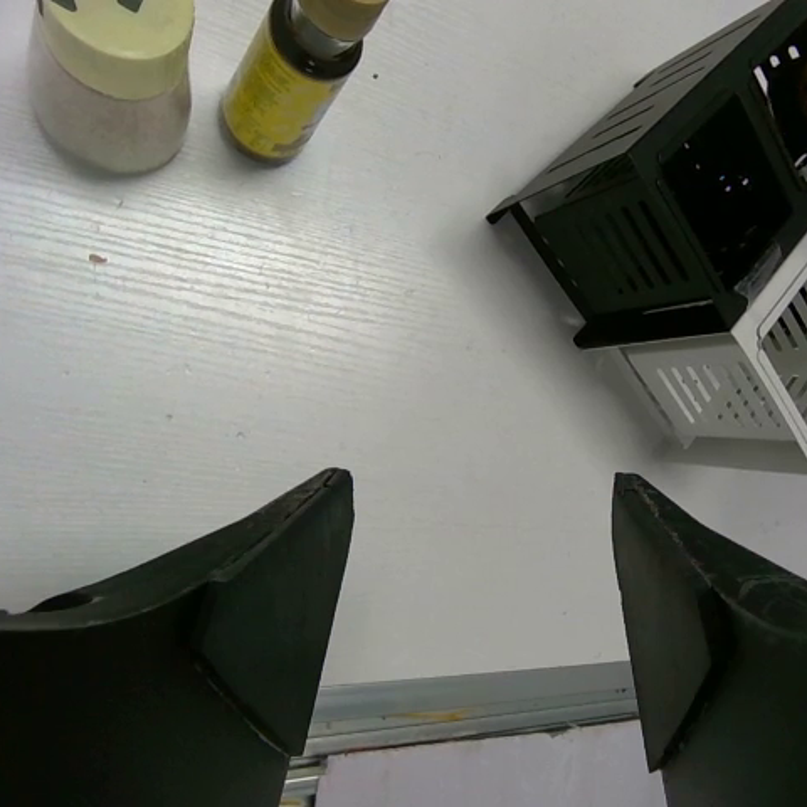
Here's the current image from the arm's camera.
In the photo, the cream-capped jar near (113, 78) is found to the left of the gripper.
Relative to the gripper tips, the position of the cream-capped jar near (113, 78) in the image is higher.
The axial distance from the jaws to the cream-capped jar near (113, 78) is 153 mm.
